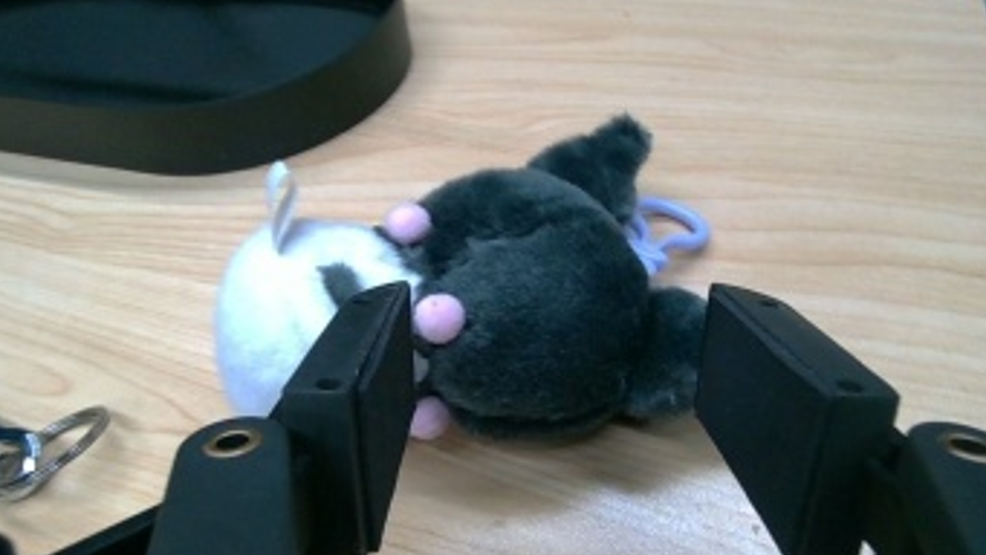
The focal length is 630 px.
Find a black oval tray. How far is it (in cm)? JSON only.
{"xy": [166, 70], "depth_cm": 29.8}
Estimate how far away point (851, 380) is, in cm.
7.5
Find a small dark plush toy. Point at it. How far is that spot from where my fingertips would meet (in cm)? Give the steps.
Where the fingertips would meet: at (554, 357), depth ≈ 11.2 cm
Small dark plush toy: at (559, 345), depth ≈ 12.8 cm
Ahead = object depth - fingertip depth = 12.8 - 11.2 = 1.6 cm
Right of the fingertips ≈ 0.2 cm
Down from the fingertips ≈ -0.1 cm
Straight-line distance = √(ahead² + right² + down²) = √(1.6² + 0.2² + (-0.1)²) = 1.6 cm
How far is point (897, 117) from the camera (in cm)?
23.2
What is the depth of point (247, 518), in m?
0.058
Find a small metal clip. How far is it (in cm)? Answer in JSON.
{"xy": [10, 469], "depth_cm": 16.2}
